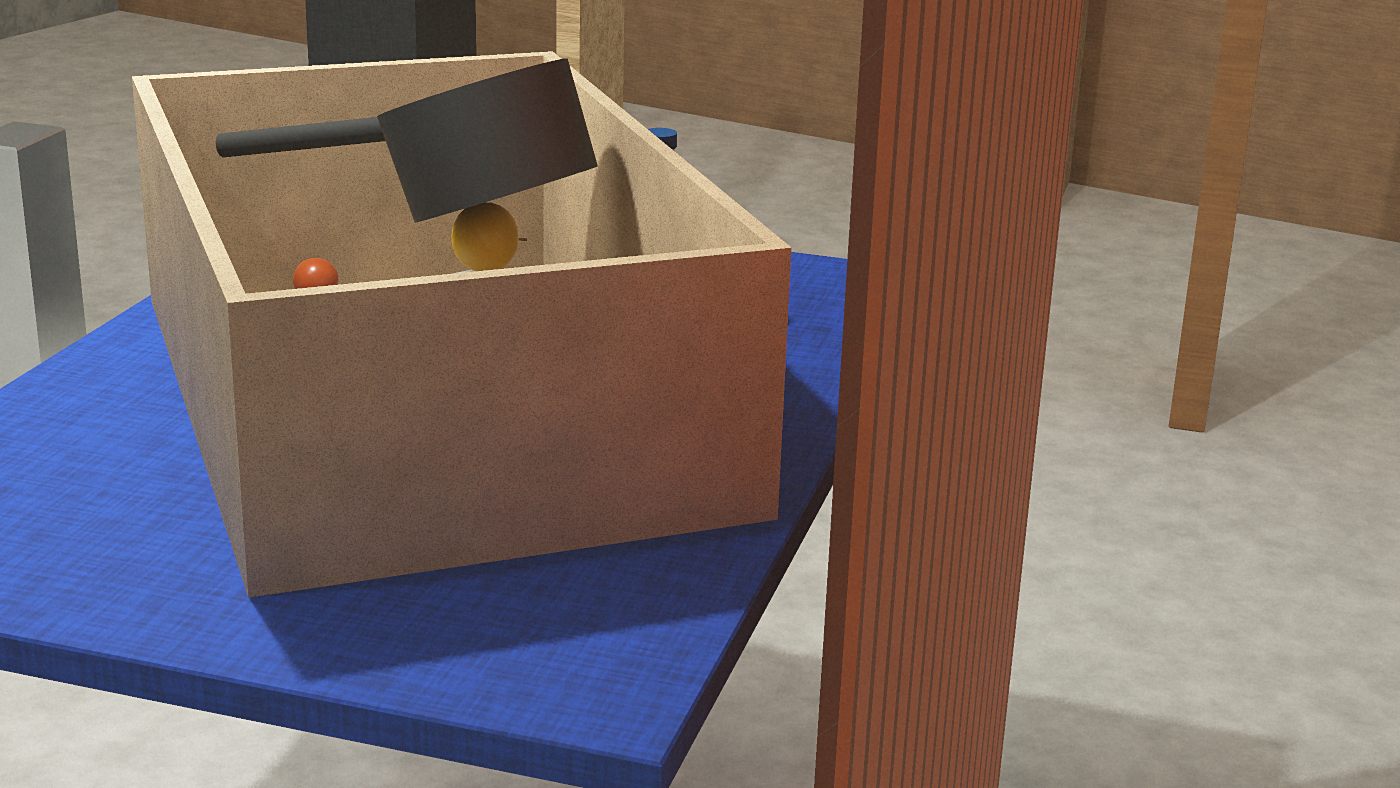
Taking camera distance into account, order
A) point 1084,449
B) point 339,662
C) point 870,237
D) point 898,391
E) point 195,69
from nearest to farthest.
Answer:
point 870,237, point 898,391, point 339,662, point 1084,449, point 195,69

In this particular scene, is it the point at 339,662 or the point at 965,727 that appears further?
the point at 965,727

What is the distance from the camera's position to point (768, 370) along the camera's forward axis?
145.2 centimetres

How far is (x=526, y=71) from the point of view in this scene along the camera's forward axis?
1.616 m

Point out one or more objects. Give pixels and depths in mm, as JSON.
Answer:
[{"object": "ball", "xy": [315, 274], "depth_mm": 1863}]

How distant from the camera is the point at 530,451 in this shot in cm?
140.7

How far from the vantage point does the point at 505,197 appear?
1.958 meters

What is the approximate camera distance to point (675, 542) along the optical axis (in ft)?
4.813

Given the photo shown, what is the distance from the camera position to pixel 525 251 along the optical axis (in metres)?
1.988

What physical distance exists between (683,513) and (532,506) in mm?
119

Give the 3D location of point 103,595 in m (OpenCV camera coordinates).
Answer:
(-0.415, 0.140, 1.370)

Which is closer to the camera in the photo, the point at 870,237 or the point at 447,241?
the point at 870,237

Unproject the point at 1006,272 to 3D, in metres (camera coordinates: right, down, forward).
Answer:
(0.247, -0.098, 1.585)

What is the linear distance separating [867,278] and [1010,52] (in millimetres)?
440

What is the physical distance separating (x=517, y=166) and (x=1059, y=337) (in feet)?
7.647

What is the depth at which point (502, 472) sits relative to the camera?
1406 mm

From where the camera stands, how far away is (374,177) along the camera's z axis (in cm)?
190.2

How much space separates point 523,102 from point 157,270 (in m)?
0.403
